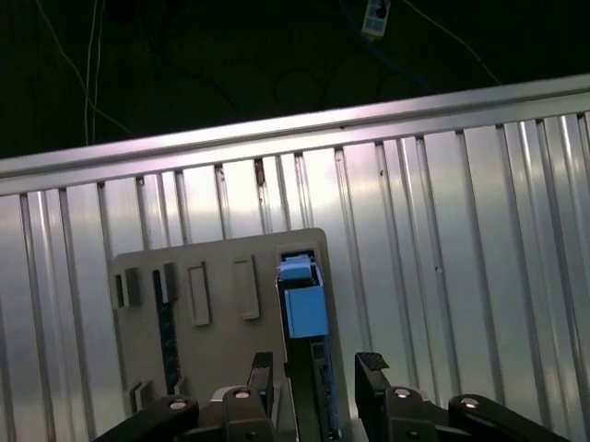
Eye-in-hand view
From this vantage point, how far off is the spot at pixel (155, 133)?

121.2 centimeters

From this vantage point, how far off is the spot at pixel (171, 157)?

36.2 centimeters

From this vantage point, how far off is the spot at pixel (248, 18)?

120.1 centimeters

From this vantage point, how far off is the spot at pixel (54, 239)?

36.1 centimeters

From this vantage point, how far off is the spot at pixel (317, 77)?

119.1 centimeters

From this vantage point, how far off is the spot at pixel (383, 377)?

13.8 centimeters

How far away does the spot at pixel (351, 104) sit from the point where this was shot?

118.8 centimeters

